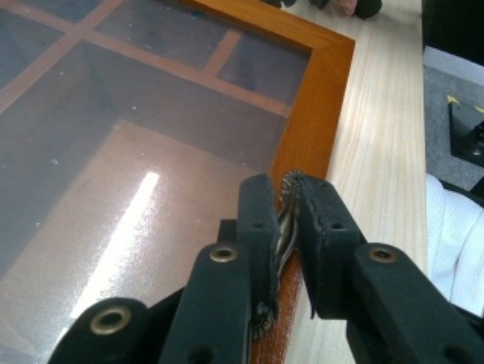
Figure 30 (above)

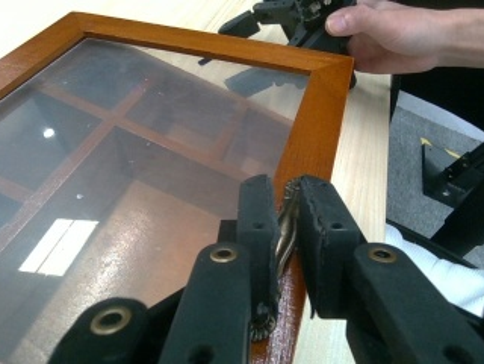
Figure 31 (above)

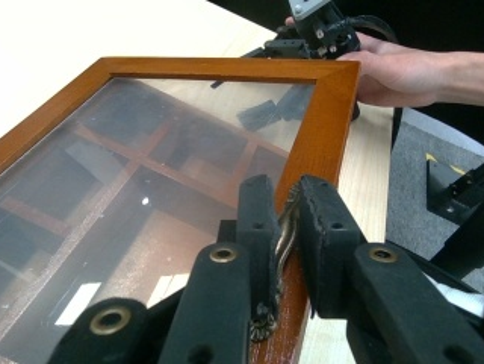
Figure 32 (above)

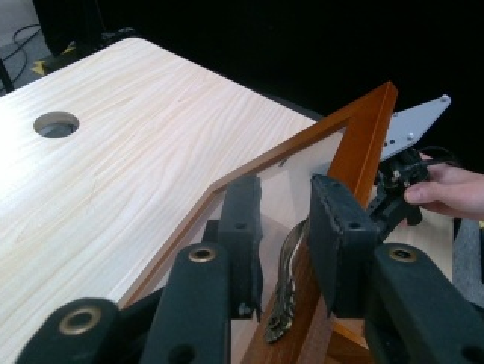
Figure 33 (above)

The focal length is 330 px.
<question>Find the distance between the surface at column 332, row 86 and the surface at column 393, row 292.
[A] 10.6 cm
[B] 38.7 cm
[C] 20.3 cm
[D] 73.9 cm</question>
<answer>[D] 73.9 cm</answer>
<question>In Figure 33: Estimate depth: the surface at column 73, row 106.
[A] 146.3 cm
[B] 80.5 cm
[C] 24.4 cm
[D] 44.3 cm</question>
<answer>[D] 44.3 cm</answer>
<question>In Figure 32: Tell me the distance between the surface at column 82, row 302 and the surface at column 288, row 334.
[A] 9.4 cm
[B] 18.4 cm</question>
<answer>[A] 9.4 cm</answer>
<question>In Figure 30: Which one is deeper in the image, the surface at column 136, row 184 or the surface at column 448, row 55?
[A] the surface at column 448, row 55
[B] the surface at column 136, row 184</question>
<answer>[A] the surface at column 448, row 55</answer>
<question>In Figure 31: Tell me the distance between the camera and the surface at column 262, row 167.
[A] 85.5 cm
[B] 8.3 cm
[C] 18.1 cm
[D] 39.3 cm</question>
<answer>[C] 18.1 cm</answer>
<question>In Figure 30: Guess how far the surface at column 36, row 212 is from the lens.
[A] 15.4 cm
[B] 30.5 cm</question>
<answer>[A] 15.4 cm</answer>
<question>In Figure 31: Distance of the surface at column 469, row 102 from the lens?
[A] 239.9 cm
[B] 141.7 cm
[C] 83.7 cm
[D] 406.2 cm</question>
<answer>[B] 141.7 cm</answer>
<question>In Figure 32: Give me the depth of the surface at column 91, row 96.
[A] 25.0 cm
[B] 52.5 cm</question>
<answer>[A] 25.0 cm</answer>
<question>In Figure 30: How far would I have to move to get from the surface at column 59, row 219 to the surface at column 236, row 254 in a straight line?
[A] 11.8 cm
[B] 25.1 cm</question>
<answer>[A] 11.8 cm</answer>
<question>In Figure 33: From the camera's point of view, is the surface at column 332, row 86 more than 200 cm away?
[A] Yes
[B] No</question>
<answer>[B] No</answer>
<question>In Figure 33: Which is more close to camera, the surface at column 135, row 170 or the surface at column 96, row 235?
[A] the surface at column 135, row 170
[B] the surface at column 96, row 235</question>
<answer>[B] the surface at column 96, row 235</answer>
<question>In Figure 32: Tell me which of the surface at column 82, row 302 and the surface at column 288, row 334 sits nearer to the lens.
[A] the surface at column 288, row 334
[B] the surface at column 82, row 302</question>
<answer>[A] the surface at column 288, row 334</answer>
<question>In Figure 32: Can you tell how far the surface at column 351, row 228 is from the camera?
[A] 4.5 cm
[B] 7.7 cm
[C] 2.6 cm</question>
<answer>[B] 7.7 cm</answer>
